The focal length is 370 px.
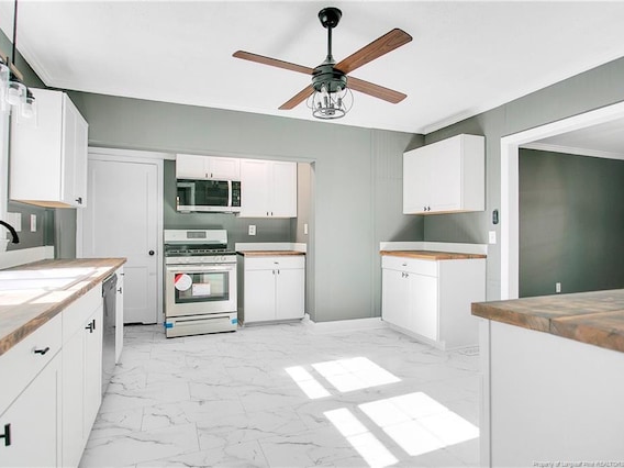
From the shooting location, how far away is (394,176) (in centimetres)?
461

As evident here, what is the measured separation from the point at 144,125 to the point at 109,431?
8.61ft

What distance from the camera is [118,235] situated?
14.5 feet

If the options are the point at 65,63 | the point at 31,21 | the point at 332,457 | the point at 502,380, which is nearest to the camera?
the point at 502,380

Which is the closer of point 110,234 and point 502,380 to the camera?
point 502,380

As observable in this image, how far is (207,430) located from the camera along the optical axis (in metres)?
2.07

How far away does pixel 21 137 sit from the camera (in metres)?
2.41

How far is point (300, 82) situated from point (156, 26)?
124 centimetres

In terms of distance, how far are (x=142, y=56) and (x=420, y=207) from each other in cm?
312

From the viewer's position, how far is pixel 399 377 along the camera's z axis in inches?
114

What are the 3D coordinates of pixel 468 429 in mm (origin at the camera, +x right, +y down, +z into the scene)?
(878, 1097, 2125)

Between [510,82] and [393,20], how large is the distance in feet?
5.00

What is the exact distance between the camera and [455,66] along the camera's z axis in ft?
9.64

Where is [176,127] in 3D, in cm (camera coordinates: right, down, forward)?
(-134, -104, 361)

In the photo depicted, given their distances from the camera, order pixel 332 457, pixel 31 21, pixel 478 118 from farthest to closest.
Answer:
pixel 478 118 > pixel 31 21 > pixel 332 457

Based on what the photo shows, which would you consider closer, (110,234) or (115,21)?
(115,21)

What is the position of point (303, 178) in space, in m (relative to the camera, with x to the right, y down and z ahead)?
(-0.11, -0.70, 4.68)

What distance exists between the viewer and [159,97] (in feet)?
11.4

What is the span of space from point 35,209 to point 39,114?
83 cm

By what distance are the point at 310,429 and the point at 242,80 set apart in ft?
8.84

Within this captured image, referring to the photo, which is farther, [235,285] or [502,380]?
[235,285]

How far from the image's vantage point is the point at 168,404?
7.75 feet

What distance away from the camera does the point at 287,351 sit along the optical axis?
353cm
